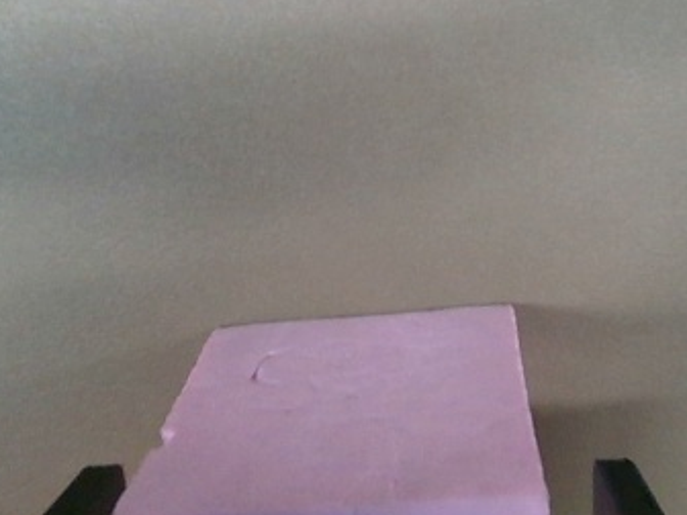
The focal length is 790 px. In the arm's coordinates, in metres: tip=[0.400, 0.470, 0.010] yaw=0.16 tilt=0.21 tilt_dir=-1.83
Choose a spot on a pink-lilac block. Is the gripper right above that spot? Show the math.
Pink-lilac block: pixel (348, 481)
Spot straight below the gripper: (372, 436)
Error right in the picture ≈ 0.004 m
Error up in the picture ≈ 0.029 m (measured parallel to the ground, though from here the point appears below the landing spot)
Picture right, in the arm's axes = (cos(yaw), sin(yaw)) = (cos(0.16), sin(0.16)) = (0.987, 0.159)
Picture up, in the arm's axes = (-sin(yaw), cos(yaw)) = (-0.159, 0.987)
Move = error right × picture right + error up × picture up = 0.004 × (0.987, 0.159) + 0.029 × (-0.159, 0.987) = (-0.001, 0.029) m
Goal = tip + move = (0.400, 0.470) + (-0.001, 0.029) = (0.399, 0.499) m
Distance to move = √((-0.001)² + 0.029²) = 0.029 m
Lined up (within 0.02 m)? 0.029 ≥ 0.02, so no
